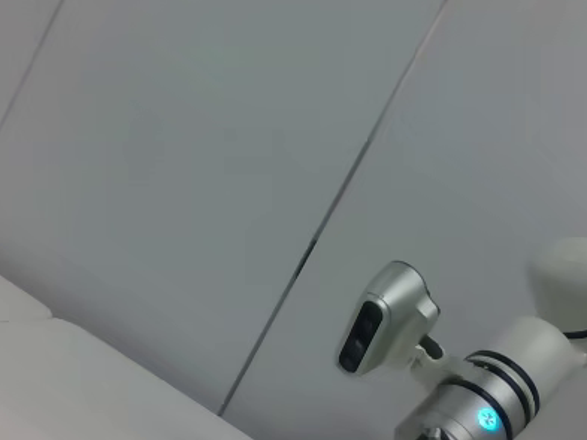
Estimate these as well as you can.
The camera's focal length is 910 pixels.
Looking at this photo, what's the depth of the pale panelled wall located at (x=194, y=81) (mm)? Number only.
939
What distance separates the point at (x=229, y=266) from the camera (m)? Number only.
0.929
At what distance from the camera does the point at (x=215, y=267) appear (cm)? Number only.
93.2
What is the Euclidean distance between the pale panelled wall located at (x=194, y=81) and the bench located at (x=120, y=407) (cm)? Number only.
34.8
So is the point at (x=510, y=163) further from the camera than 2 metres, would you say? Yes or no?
no
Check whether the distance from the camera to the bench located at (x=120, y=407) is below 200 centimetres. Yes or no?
yes
